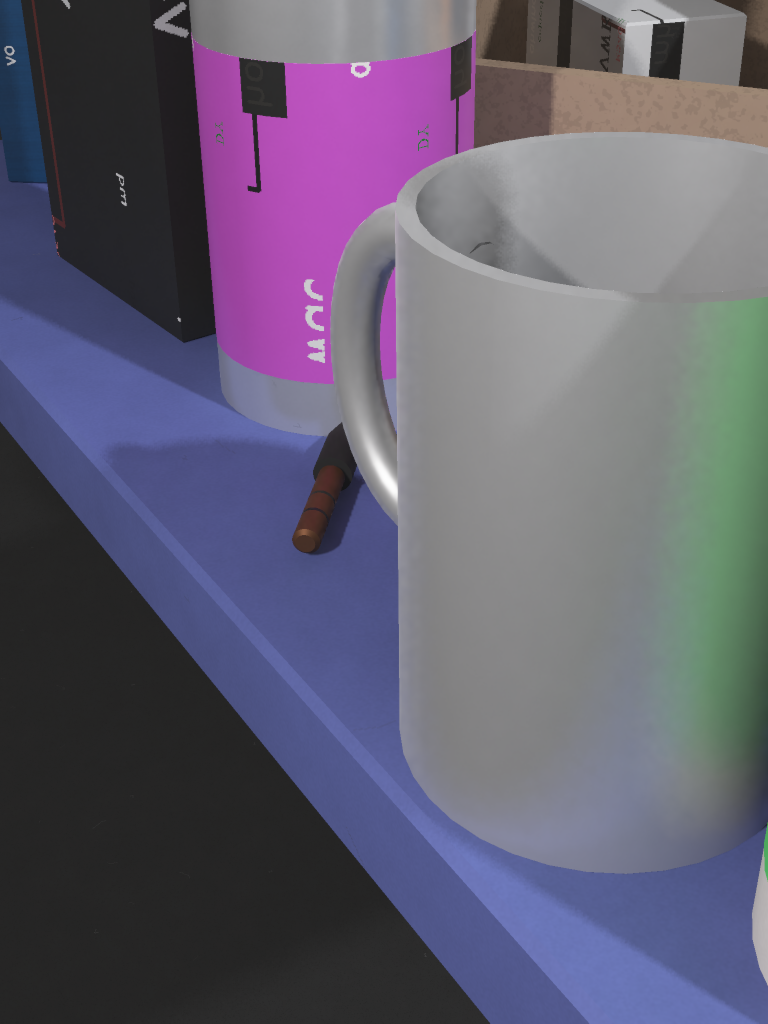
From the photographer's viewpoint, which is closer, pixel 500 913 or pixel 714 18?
pixel 500 913

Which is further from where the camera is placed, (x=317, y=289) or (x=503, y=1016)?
(x=317, y=289)

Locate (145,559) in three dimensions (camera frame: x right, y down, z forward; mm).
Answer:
(-57, 11, 334)

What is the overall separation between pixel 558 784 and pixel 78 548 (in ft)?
5.563

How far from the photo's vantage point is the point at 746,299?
17.6cm

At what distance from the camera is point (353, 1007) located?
1228 millimetres

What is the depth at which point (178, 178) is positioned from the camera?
1.248 feet

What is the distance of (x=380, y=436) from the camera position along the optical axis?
277 mm

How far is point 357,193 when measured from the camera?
323mm

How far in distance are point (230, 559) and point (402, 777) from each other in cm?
8.0

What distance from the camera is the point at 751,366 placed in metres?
0.182

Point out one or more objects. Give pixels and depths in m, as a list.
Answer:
- mug (575,488): 0.192 m

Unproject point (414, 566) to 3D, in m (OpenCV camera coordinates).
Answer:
(0.005, 0.009, 0.224)

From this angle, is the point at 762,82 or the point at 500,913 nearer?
the point at 500,913

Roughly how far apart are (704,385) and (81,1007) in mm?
1184

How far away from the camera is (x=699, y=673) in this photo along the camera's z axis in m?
0.208

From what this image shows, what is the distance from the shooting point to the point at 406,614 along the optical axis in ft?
0.769

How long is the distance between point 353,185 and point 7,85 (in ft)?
0.793
